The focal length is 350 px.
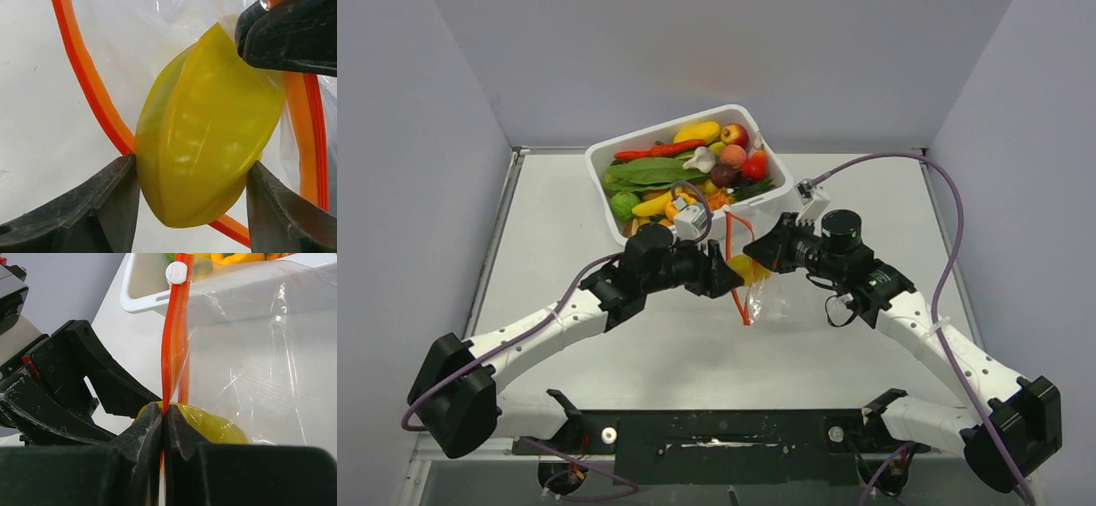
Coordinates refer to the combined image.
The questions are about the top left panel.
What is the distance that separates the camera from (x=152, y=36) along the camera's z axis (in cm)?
38.2

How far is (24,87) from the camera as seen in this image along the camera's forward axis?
1.023ft

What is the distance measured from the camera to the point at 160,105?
127 mm

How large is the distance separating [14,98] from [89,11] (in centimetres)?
11.4

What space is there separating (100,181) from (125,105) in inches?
9.44

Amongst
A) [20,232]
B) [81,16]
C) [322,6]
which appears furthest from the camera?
[81,16]

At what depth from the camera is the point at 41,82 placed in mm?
319

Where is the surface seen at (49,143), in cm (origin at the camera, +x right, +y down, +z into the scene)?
(-10.1, 1.5, 31.2)

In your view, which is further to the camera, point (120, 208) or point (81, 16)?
point (81, 16)

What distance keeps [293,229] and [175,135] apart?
5.8cm

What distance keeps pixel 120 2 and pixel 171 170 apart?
293mm

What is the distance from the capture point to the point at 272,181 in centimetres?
11.0

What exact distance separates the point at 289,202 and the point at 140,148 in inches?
2.48

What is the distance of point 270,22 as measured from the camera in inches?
3.93

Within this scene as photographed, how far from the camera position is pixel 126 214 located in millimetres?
126

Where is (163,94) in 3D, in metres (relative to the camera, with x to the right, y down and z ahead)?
(-0.002, -0.012, 0.129)

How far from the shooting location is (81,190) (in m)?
0.106

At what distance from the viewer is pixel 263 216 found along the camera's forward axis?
9.8 cm

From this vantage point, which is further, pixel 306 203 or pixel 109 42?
pixel 109 42

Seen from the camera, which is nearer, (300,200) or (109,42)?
(300,200)

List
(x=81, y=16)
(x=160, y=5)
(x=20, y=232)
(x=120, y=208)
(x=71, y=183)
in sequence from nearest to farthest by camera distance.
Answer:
(x=20, y=232) < (x=120, y=208) < (x=71, y=183) < (x=81, y=16) < (x=160, y=5)

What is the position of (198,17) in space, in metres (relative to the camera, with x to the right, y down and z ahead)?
(0.036, -0.130, 0.416)

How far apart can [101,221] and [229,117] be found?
5.6cm
